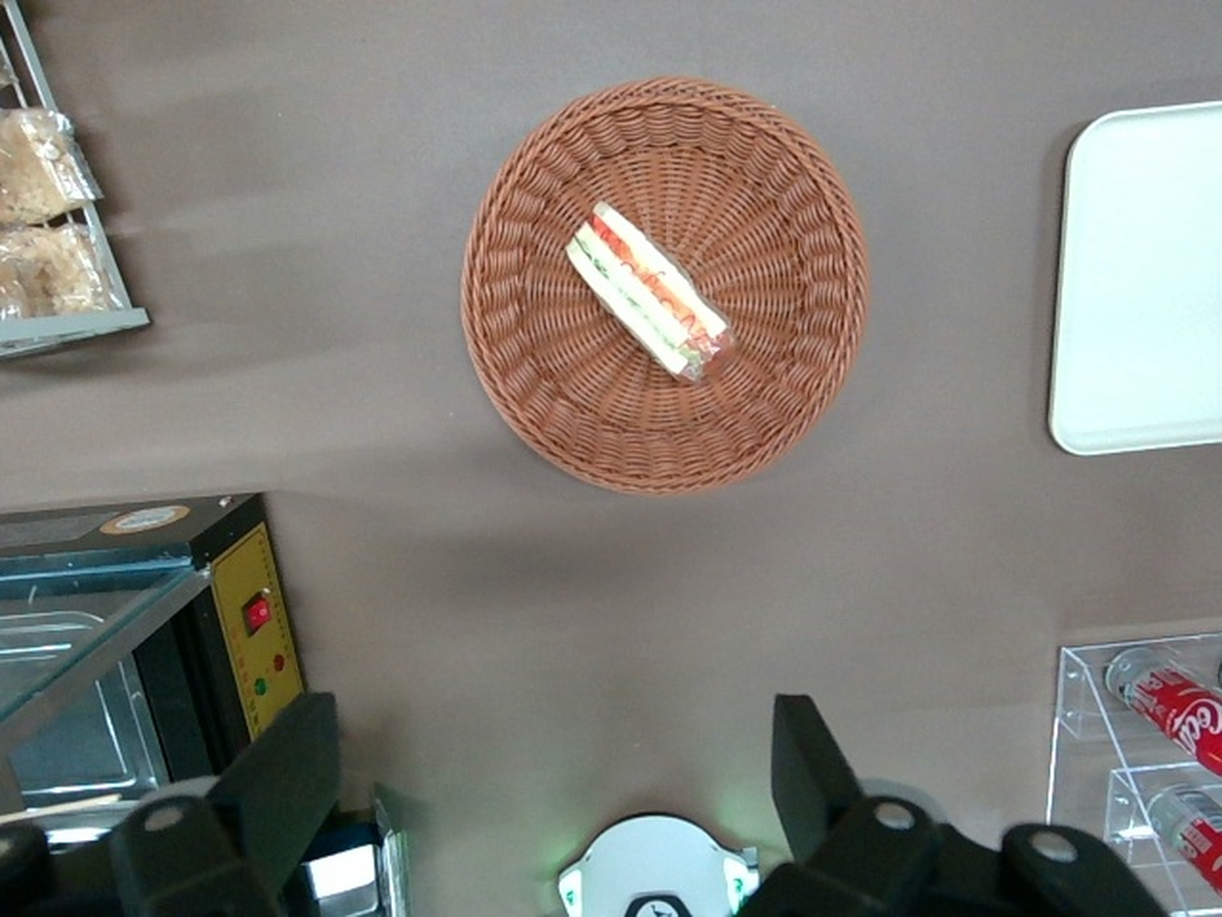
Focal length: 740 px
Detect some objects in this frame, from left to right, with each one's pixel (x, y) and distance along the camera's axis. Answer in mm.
1. gray metal rack: [18, 339], 495 mm
2. plastic wrapped bread: [62, 270], 532 mm
3. plastic wrapped bread: [634, 279], 501 mm
4. brown wicker basket: [760, 218], 556 mm
5. clear acrylic rack: [1108, 763], 713 mm
6. white tray: [1137, 363], 605 mm
7. red coke bottle: [1186, 711], 591 mm

